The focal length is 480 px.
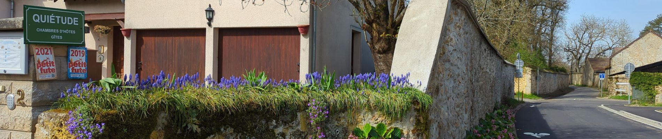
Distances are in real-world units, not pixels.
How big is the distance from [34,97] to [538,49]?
1361 inches

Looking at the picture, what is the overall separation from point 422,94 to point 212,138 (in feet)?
7.19

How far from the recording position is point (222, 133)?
169 inches

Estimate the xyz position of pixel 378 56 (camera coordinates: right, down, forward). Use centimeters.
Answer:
(83, -23, 838)

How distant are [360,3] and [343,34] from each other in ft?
4.45

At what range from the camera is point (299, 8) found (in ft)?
32.6

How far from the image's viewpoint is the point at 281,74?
1036 centimetres

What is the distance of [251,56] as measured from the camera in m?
10.5

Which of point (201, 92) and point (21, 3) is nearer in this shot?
point (201, 92)

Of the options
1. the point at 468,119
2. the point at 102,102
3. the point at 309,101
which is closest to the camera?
the point at 102,102

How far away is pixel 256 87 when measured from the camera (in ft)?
15.5

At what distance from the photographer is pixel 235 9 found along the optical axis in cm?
1038

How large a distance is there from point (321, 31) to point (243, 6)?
174 centimetres

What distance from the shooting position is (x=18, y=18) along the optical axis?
4.03m

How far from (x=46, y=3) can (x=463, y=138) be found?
11220 millimetres

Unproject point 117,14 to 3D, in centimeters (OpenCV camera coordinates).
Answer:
(-535, -138, 1191)

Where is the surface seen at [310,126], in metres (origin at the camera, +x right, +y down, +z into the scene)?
(-0.20, 0.56, 4.67)

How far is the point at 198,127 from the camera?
13.6 ft

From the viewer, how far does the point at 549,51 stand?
43.5 metres

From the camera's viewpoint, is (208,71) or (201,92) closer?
(201,92)

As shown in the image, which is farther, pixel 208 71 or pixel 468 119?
pixel 208 71

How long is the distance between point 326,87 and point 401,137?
36.6 inches

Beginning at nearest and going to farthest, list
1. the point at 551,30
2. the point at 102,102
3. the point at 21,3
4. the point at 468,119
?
the point at 102,102, the point at 468,119, the point at 21,3, the point at 551,30
